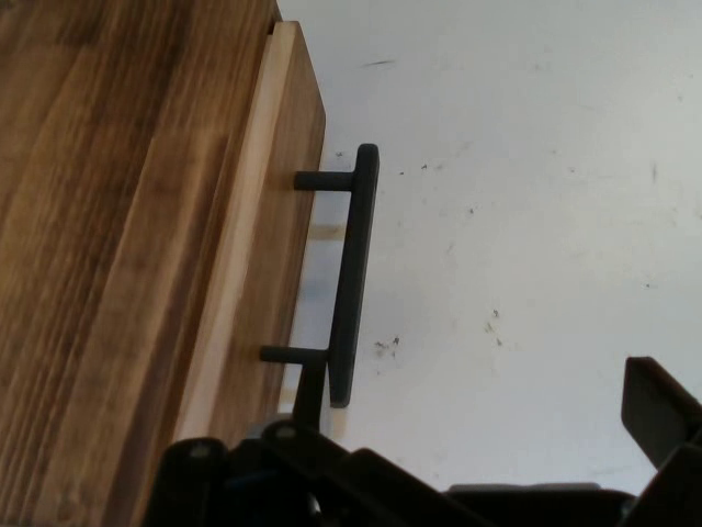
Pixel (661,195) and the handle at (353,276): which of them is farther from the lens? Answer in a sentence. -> That's pixel (661,195).
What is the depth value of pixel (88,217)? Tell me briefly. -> Close to 38 centimeters.
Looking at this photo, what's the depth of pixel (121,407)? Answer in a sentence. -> I'd say 32 centimeters.
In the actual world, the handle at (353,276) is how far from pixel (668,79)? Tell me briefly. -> About 31 centimeters, straight-line.
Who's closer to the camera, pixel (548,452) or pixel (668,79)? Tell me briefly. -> Looks like pixel (548,452).
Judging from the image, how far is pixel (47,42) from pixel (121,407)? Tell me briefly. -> roughly 28 centimeters
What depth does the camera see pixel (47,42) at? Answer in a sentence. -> It's 45 centimeters away.
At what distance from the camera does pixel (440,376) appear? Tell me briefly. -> Somewhere near 44 centimeters.
